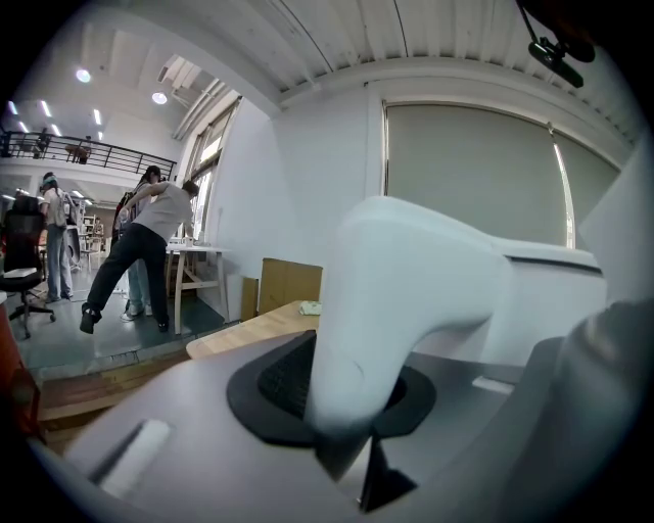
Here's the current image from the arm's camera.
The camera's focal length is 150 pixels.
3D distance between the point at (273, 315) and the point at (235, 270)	1.1 metres
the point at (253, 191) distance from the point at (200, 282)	1.1 metres
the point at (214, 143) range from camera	2.8 metres
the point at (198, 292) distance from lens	1.8 metres
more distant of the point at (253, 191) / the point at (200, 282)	the point at (253, 191)
